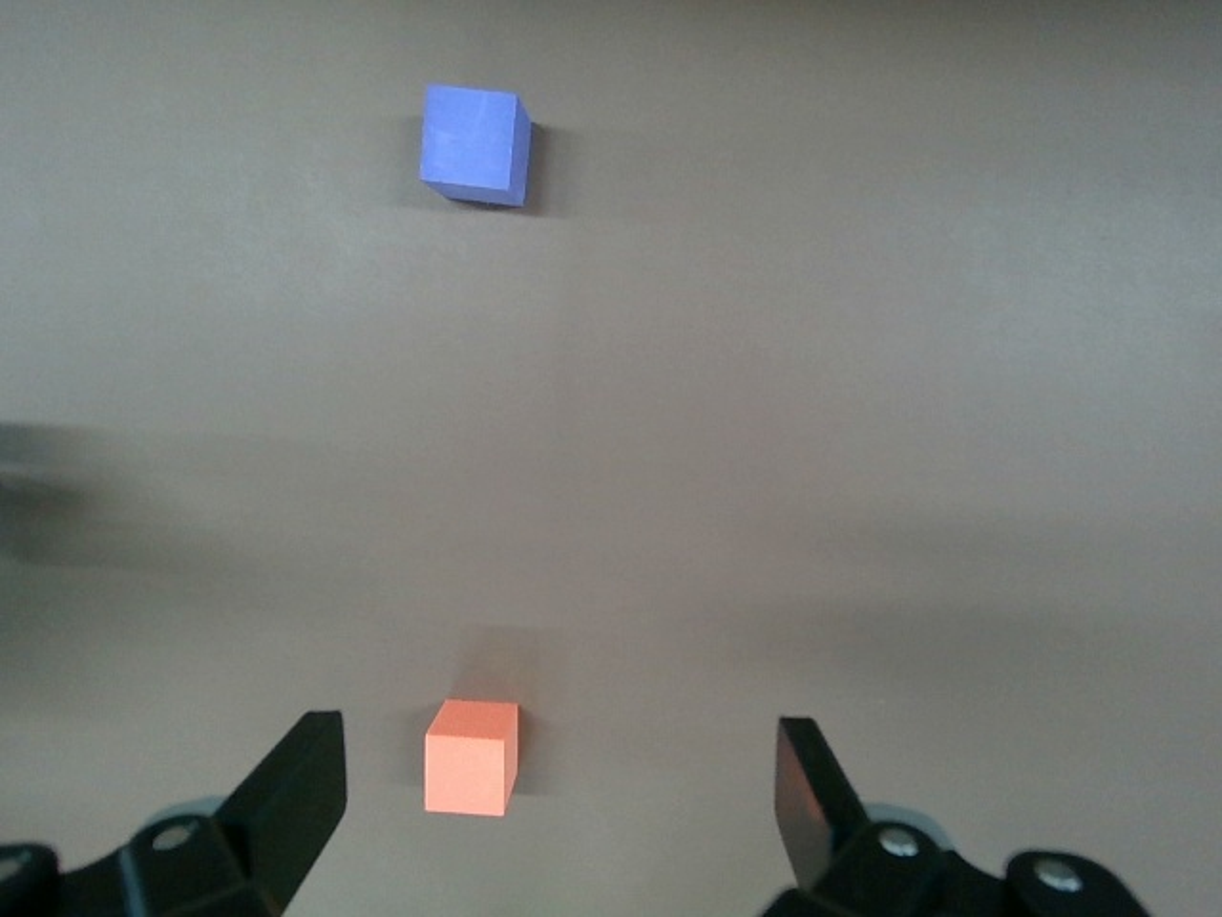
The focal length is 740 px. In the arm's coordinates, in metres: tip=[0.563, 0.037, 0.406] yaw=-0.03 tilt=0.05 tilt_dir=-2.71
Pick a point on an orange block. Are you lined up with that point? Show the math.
Orange block: pixel (474, 757)
Where the gripper would land: (620, 465)
Gap right in the picture ≈ -0.111 m
Gap up in the picture ≈ -0.211 m
Picture right, in the arm's axes = (cos(yaw), sin(yaw)) = (cos(-0.03), sin(-0.03)) = (1.000, -0.030)
Picture up, in the arm's axes = (-sin(yaw), cos(yaw)) = (0.030, 1.000)
Move = gap right × picture right + gap up × picture up = -0.111 × (1.000, -0.030) + (-0.211) × (0.030, 1.000) = (-0.117, -0.208) m
New position = tip + move = (0.563, 0.037) + (-0.117, -0.208) = (0.446, -0.171) m
Length of the move = √((-0.117)² + (-0.208)²) = 0.239 m
Lined up (within 0.02 m)? 0.239 ≥ 0.02, so no
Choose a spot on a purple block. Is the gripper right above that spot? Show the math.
Purple block: pixel (474, 148)
Where the gripper would land: (620, 465)
Gap right in the picture ≈ -0.091 m
Gap up in the picture ≈ 0.220 m
Picture right, in the arm's axes = (cos(yaw), sin(yaw)) = (cos(-0.03), sin(-0.03)) = (1.000, -0.030)
Picture up, in the arm's axes = (-sin(yaw), cos(yaw)) = (0.030, 1.000)
Move = gap right × picture right + gap up × picture up = -0.091 × (1.000, -0.030) + 0.220 × (0.030, 1.000) = (-0.084, 0.223) m
New position = tip + move = (0.563, 0.037) + (-0.084, 0.223) = (0.479, 0.260) m
Length of the move = √((-0.084)² + 0.223²) = 0.238 m
Lined up (within 0.02 m)? 0.238 ≥ 0.02, so no
